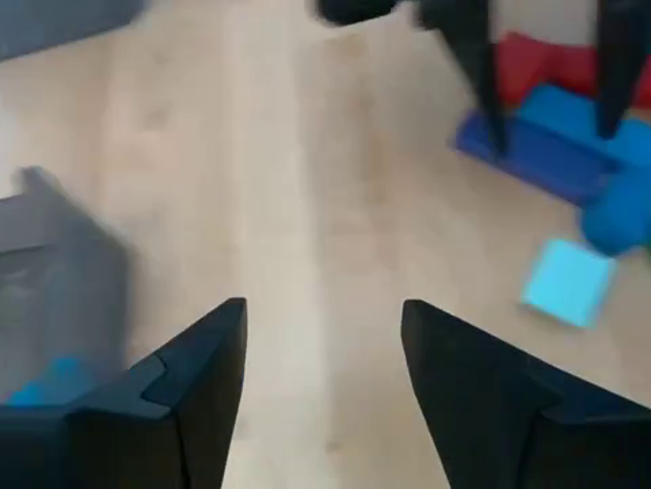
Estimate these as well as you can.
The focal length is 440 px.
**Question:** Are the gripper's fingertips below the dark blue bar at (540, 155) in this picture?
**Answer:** yes

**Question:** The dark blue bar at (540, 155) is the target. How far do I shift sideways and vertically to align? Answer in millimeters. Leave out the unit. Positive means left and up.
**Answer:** (-126, 23)

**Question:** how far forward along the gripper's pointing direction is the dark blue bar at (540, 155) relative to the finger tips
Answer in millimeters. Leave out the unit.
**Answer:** 140

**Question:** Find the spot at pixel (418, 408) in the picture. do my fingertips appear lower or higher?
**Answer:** higher

